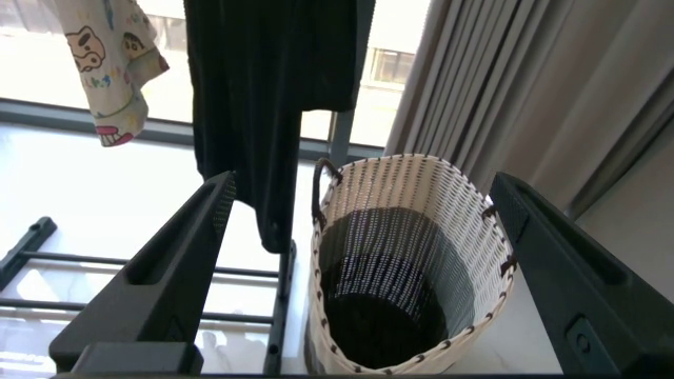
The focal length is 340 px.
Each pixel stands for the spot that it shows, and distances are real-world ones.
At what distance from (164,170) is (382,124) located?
0.944 m

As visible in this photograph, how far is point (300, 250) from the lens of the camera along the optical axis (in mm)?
1154

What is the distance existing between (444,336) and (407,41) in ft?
3.494

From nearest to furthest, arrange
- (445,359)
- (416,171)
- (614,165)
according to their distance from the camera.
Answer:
1. (445,359)
2. (416,171)
3. (614,165)

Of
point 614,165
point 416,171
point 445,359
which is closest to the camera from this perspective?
point 445,359

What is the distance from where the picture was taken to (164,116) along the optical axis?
1433 mm

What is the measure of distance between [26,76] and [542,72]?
6.314 ft

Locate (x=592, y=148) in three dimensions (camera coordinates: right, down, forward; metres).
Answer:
(0.985, -0.153, 1.293)

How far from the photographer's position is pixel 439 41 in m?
1.115

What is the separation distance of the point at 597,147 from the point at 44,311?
185.5 centimetres

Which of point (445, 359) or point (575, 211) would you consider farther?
point (575, 211)

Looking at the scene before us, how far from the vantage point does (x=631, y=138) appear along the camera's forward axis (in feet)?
4.075

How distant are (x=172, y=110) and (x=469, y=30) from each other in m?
1.169

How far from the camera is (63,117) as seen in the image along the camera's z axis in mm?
1374

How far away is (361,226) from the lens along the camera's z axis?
0.971 meters

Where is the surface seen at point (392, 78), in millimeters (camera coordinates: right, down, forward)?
(245, -467, 1447)

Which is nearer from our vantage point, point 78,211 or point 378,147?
point 78,211

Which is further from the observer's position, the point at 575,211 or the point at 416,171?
the point at 575,211

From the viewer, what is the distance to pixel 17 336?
0.808m

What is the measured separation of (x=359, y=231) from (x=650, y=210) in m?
1.033

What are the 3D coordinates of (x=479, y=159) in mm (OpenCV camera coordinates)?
(579, -118, 1362)

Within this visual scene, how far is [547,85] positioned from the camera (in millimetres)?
1208

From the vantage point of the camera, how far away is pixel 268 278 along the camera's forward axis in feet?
3.505
